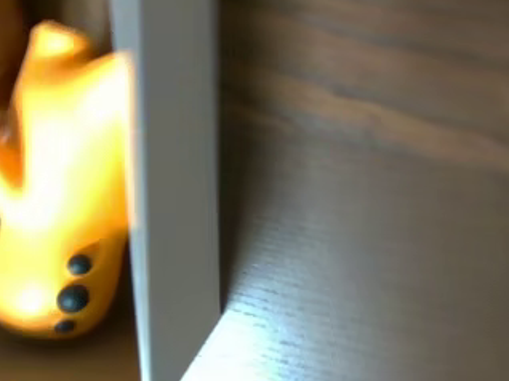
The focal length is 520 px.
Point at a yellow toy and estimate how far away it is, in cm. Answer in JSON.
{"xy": [48, 181], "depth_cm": 20.6}
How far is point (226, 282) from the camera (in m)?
0.274
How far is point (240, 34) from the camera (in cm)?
24.4
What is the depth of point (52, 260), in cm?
21.6
